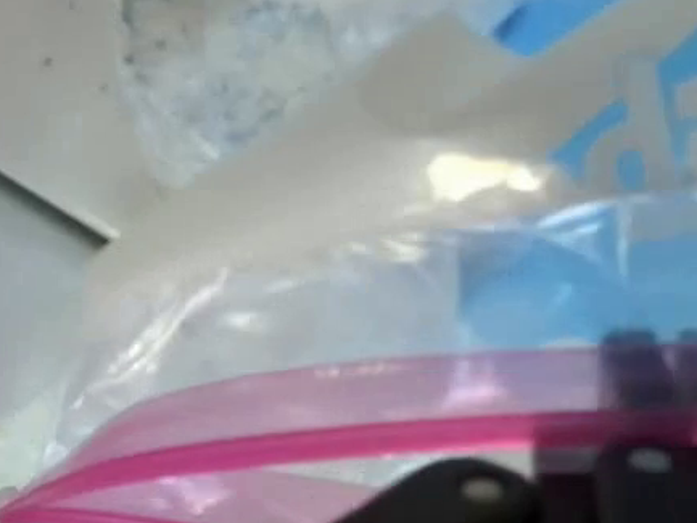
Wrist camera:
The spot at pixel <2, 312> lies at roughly 23.9 centimeters from the camera.
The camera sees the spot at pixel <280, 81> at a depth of 22.5 centimeters.
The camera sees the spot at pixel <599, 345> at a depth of 15.4 centimeters.
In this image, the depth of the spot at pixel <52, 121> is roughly 21.9 centimeters.
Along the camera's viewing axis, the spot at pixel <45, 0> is 20.5 centimeters out.
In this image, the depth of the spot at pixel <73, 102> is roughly 21.8 centimeters.
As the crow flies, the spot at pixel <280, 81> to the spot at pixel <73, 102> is 3.8 centimeters.
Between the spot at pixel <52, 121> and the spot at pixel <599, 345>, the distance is 11.3 centimeters.
